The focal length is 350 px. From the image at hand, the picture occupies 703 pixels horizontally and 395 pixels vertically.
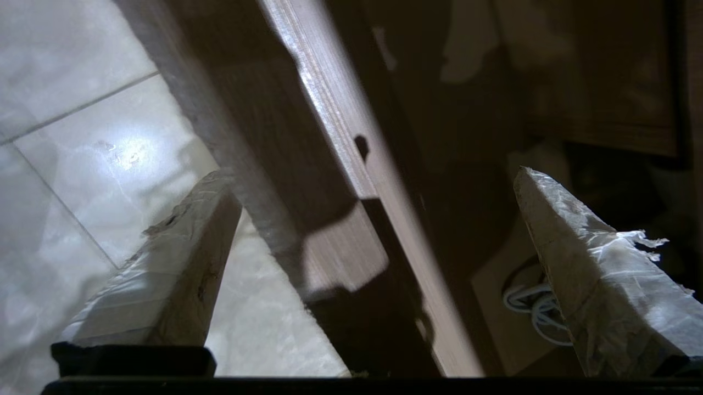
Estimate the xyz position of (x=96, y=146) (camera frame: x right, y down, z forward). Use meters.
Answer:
(-0.275, -0.057, 0.376)

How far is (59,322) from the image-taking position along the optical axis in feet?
1.366

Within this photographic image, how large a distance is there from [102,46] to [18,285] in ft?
0.924

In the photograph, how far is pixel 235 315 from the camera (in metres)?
0.466

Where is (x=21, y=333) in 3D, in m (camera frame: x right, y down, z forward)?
(-0.386, 0.155, 0.410)

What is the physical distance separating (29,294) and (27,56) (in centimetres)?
25.9

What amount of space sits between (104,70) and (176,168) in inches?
4.66

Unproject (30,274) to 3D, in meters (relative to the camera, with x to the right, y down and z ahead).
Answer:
(-0.363, 0.083, 0.395)

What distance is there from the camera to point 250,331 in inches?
18.82

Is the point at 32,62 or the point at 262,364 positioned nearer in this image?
the point at 32,62

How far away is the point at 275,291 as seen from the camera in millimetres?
471

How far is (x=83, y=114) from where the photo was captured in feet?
1.198

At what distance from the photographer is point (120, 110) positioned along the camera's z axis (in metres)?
0.372

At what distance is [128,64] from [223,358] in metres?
0.379

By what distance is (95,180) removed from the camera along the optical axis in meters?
0.385

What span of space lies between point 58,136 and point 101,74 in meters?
0.080

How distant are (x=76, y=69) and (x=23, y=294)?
0.260 meters

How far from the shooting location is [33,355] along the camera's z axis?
0.420m

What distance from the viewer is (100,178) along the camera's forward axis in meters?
0.385

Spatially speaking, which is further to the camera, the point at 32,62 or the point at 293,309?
the point at 293,309
